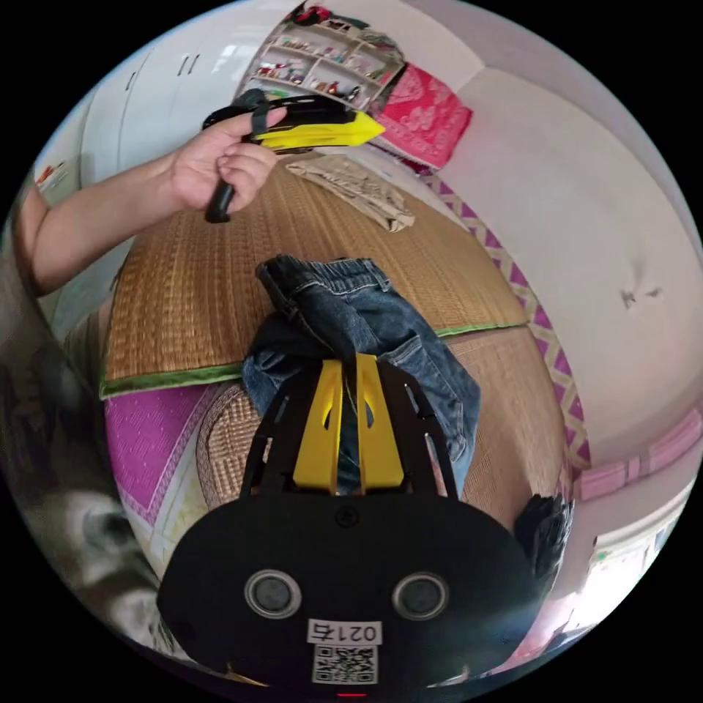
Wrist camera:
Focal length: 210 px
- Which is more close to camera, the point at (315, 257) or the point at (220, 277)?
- That's the point at (220, 277).
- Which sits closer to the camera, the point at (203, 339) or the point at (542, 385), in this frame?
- The point at (203, 339) is closer to the camera.
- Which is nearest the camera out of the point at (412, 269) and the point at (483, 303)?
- Looks like the point at (412, 269).
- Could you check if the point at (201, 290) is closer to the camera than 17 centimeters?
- no
